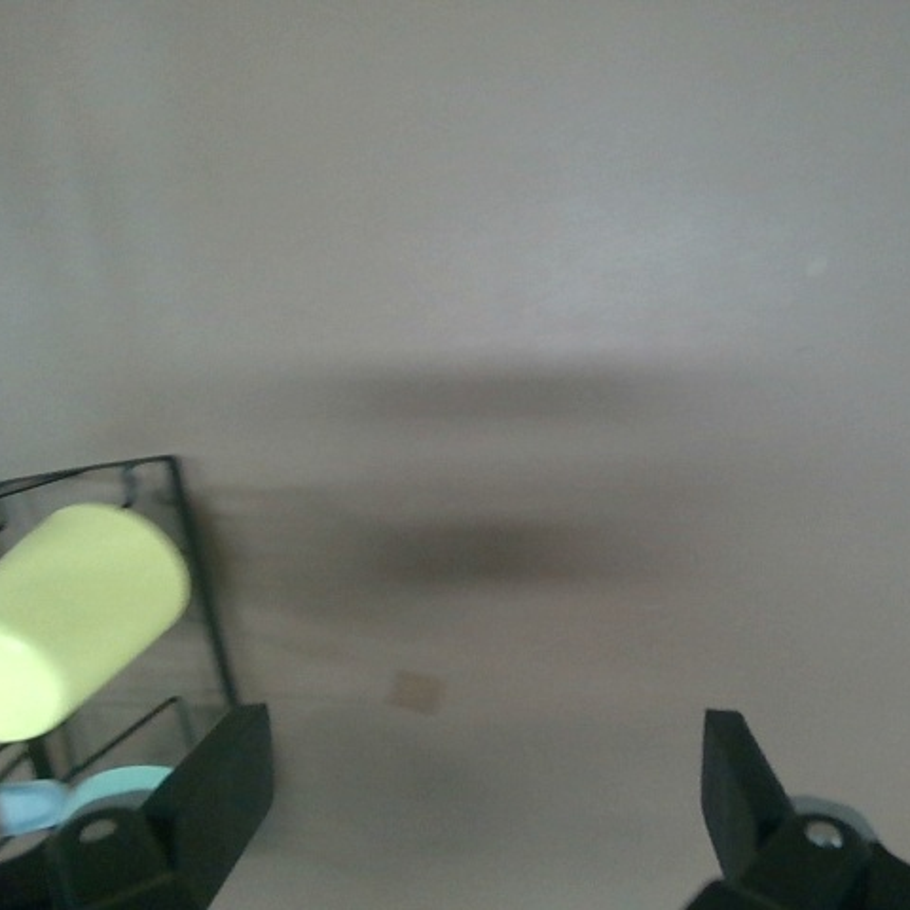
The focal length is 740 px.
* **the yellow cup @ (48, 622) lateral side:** left
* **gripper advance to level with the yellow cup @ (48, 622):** 10.6 cm
